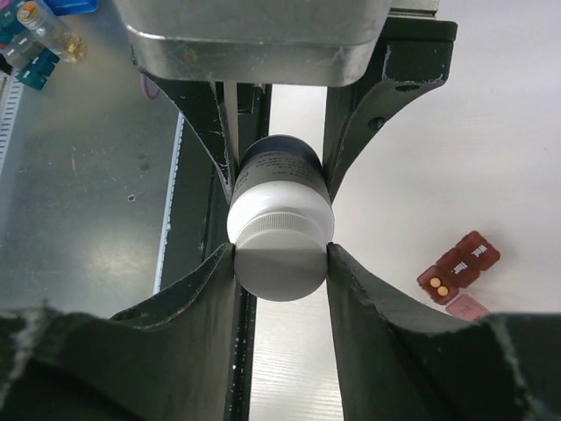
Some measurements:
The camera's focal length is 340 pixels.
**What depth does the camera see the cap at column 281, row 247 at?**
Roughly 138 mm

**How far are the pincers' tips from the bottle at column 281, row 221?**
Roughly 18 mm

